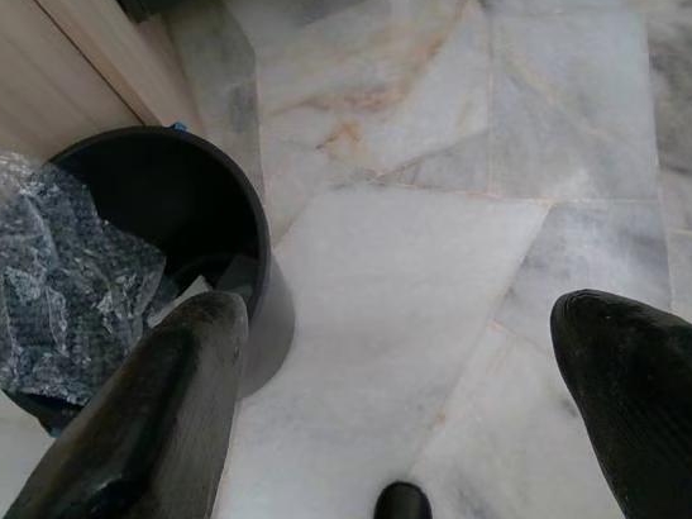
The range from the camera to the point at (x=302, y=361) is 27.0 in.
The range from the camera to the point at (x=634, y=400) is 3.0 in.
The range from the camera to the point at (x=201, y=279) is 26.8 in.
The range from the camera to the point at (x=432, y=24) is 32.0 in.
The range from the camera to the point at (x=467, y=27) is 31.7 in.
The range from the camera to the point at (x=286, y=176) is 30.2 in.
